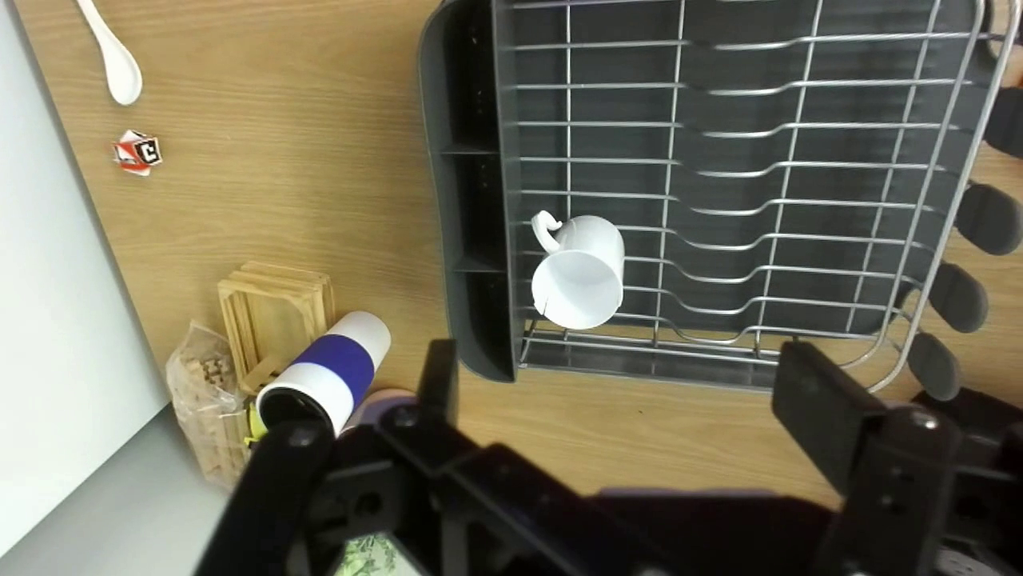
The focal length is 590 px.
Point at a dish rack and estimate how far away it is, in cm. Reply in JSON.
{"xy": [758, 126], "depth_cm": 47.4}
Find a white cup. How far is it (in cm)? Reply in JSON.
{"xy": [577, 277], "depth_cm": 47.4}
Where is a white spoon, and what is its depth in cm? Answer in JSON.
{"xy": [118, 62], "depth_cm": 60.1}
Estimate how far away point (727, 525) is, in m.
0.089
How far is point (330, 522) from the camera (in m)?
0.110
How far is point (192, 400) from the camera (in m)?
0.767
